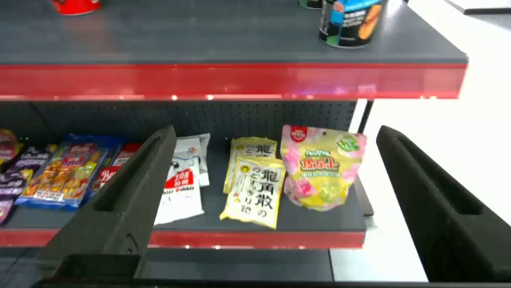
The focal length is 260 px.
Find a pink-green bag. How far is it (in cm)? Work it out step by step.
Location: (323, 168)
Opposite edges: (284, 164), (357, 175)
Span in the image = √((357 − 284)² + (175 − 164)²) = 74 px
Real span ≈ 15.7 cm
Depth = focal length × real span ÷ span in the image = 260 × 15.7 ÷ 74 = 55.2 cm
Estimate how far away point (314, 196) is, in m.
0.60
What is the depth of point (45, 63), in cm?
30.0
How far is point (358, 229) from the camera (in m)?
0.60
